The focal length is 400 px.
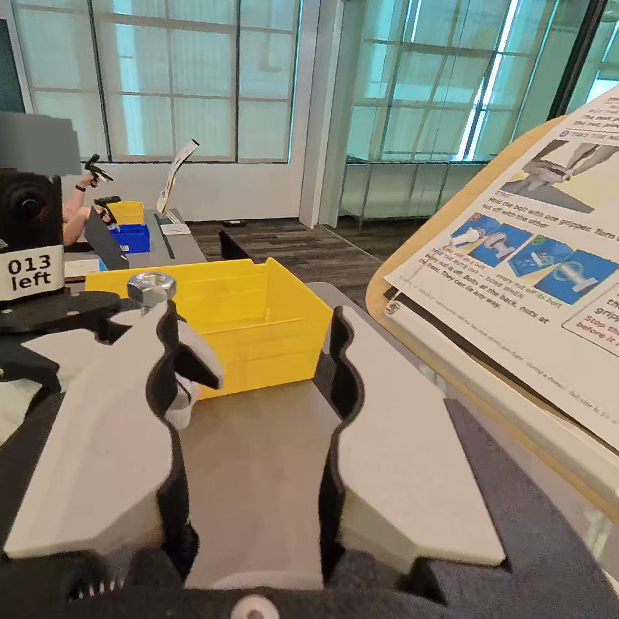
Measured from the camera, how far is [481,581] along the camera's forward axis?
59 mm

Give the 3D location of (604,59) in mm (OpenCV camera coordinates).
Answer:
(3037, -2595, 5073)

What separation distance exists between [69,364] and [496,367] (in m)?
0.250

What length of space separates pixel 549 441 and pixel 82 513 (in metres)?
0.227

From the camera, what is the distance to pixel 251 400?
48.5cm

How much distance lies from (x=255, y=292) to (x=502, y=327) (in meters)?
0.428

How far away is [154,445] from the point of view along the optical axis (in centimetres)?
7.3

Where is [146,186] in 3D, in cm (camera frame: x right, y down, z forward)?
(-204.6, -147.6, 485.4)

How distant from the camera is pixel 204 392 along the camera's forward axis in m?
0.463

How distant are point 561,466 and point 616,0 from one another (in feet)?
18.429

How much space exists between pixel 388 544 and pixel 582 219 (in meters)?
0.317

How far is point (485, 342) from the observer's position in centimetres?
29.1

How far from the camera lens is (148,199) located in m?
4.897

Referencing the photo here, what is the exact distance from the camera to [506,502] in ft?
0.234

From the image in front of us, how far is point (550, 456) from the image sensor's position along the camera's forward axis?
0.231 metres

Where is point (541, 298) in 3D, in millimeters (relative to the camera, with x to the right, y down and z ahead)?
(148, -4, 293)

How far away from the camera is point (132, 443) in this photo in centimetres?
7.3
